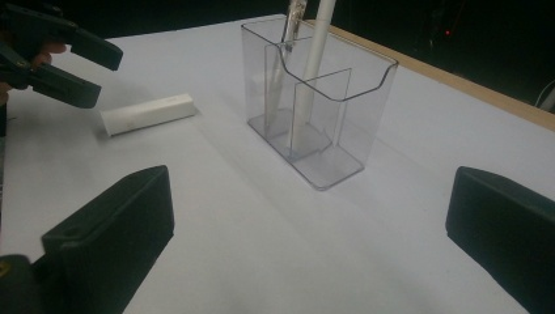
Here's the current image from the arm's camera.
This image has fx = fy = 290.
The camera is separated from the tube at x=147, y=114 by 28.8 centimetres.
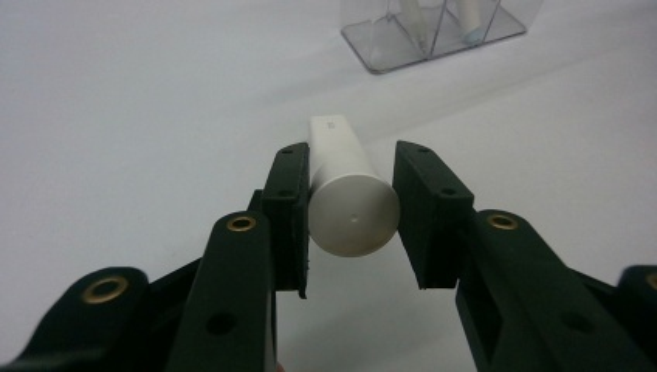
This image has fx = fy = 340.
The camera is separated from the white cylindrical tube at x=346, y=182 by 9.3 centimetres.
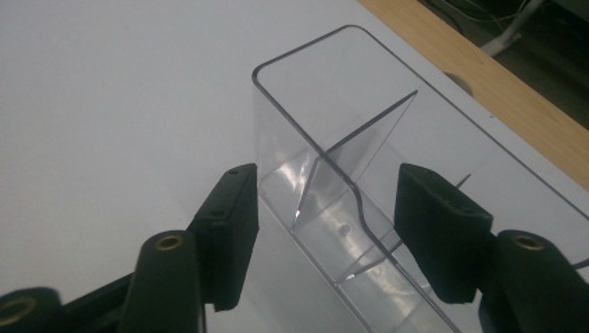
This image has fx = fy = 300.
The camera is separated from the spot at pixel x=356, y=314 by 17.4 centimetres.
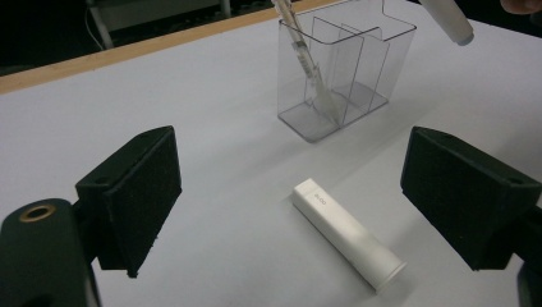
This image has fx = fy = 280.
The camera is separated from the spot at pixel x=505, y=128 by 29.5 centimetres.
